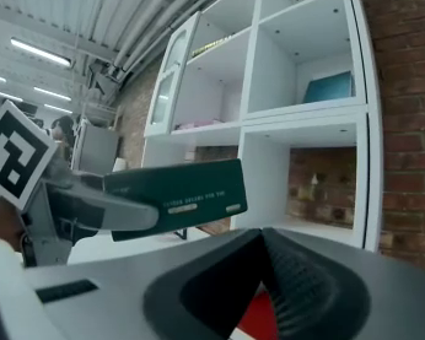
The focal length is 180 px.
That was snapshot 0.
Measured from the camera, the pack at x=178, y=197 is 207 mm away.
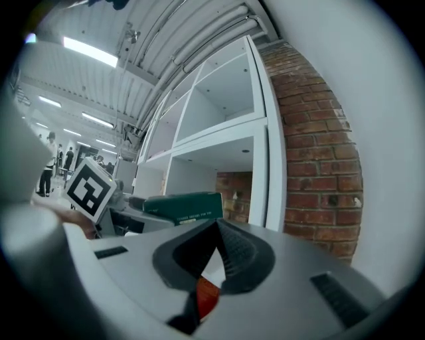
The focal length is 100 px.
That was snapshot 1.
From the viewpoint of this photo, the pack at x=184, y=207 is 178 mm away.
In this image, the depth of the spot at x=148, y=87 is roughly 1517 mm.
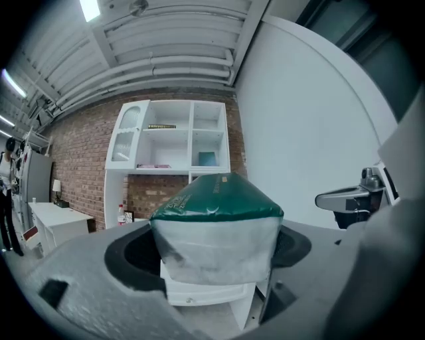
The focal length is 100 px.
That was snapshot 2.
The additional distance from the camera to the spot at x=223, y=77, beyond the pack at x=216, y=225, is 1044 mm.
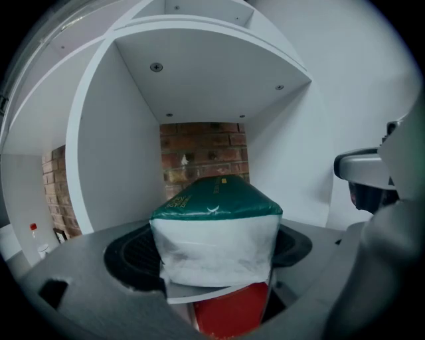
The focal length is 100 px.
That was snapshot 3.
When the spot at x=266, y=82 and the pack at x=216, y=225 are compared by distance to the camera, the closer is the pack at x=216, y=225.
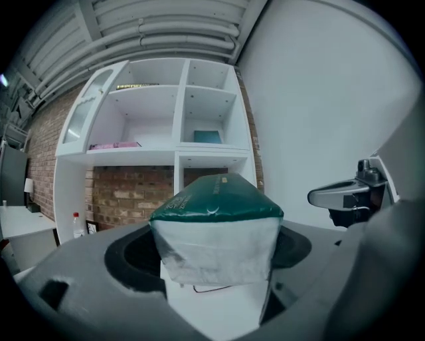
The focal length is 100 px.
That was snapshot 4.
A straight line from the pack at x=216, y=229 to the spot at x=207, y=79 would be 873 mm long.
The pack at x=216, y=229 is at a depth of 67 mm.
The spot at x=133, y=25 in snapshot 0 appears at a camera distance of 2169 mm.
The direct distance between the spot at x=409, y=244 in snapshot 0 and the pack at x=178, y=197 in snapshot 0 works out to 603 mm.
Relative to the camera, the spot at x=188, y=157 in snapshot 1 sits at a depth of 288 mm.
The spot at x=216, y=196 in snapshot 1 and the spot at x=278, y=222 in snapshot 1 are 133 mm apart.
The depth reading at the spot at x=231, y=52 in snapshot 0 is 597 mm.
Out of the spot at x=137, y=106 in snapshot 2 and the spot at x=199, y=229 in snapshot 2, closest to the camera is the spot at x=199, y=229 in snapshot 2.
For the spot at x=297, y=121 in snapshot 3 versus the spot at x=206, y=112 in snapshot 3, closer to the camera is the spot at x=297, y=121 in snapshot 3.
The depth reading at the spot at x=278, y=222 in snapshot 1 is 95 mm.
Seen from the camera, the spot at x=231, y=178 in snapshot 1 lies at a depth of 505 mm.
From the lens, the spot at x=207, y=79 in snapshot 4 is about 584 mm away.
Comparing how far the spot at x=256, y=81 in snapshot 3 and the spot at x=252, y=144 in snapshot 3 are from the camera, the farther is the spot at x=252, y=144 in snapshot 3.
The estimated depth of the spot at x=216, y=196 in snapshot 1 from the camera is 209 mm.
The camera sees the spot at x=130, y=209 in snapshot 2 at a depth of 822 mm.
